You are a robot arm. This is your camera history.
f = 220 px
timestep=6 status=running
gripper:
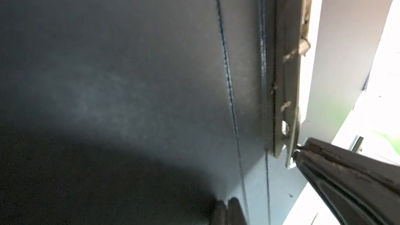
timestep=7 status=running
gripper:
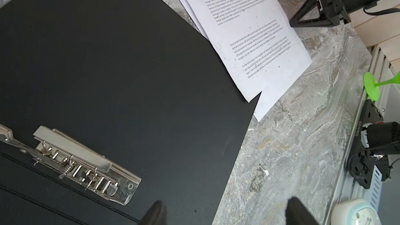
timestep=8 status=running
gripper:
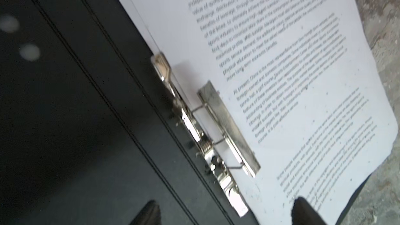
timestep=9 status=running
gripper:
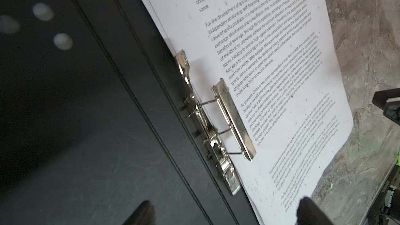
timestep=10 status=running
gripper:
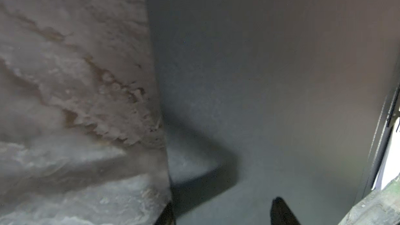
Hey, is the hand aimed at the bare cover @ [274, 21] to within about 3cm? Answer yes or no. No.
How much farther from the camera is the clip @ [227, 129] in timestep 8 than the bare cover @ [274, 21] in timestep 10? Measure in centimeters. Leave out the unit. 6.8
